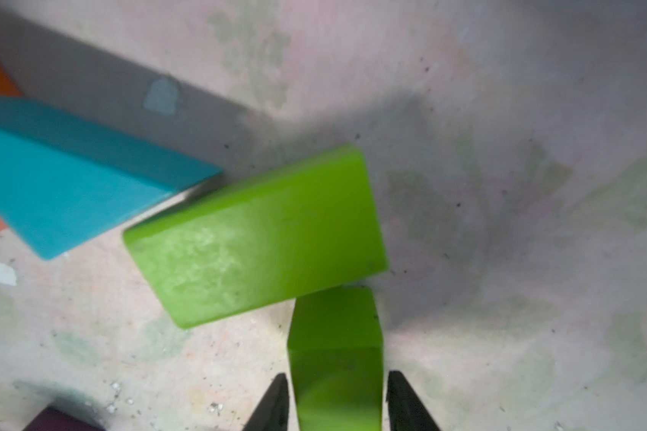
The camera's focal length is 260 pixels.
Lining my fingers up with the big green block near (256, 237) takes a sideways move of 2 cm to the left.
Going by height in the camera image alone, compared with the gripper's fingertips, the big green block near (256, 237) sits higher.
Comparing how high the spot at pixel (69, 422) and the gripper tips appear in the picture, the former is lower.
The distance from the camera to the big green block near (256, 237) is 6 cm.
